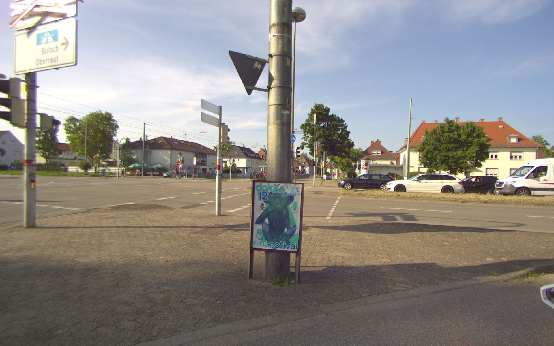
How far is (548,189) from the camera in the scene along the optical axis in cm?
1771

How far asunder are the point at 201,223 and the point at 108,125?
73.2m

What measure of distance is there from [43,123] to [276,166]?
20.3 ft

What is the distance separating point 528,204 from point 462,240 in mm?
11004

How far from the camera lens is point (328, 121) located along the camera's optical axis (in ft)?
174

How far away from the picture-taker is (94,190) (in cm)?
1554

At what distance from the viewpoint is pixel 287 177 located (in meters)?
3.82

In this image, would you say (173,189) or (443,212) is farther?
(173,189)

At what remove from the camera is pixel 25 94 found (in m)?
6.25

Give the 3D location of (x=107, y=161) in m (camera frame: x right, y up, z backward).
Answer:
(-47.34, 3.68, -78.38)

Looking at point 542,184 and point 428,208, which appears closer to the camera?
point 428,208

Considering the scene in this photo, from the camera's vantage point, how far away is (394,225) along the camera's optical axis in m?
7.39

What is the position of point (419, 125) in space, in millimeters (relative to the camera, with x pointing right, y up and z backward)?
(27696, 9458, -56192)

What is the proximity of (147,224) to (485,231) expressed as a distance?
824 cm

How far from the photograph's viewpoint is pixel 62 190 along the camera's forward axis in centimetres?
1487

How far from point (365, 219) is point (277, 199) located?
5240mm

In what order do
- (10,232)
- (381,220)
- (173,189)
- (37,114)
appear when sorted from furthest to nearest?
(173,189), (381,220), (37,114), (10,232)

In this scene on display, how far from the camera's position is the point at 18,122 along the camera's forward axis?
6.34 meters

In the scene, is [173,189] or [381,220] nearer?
[381,220]

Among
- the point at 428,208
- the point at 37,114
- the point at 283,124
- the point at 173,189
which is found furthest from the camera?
the point at 173,189

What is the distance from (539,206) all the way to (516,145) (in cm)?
4570

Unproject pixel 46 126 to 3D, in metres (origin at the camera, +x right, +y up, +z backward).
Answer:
(-5.38, 1.08, -6.58)

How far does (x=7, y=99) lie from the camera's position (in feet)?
19.6
